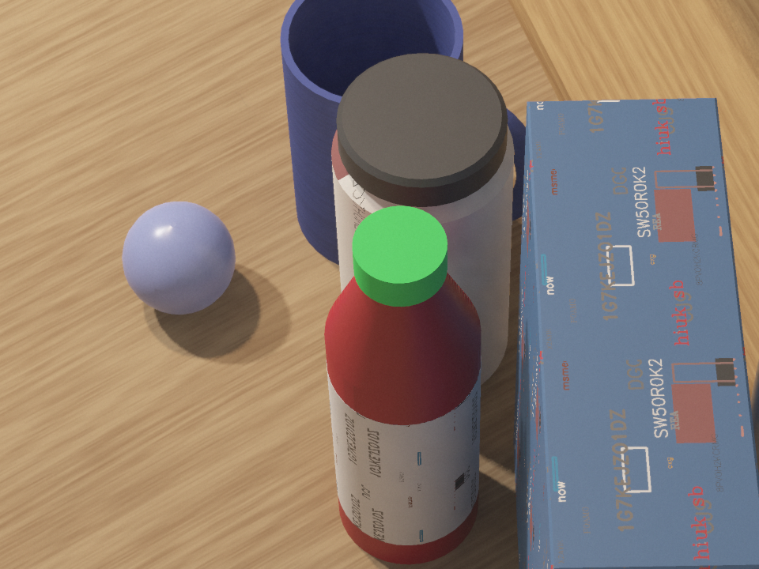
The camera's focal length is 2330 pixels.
- the ball near (179, 258) vs the bottle near (405, 392) closest: bottle
- pixel (328, 221) camera distance (millimeters): 911
- farther one between pixel (703, 40) and pixel (647, 200): pixel (703, 40)
- estimated depth of pixel (656, 65) (millimeters): 966
- lens-to-pixel (387, 532) distance (millimeters): 837
- pixel (483, 111) depth value (millimeters): 794
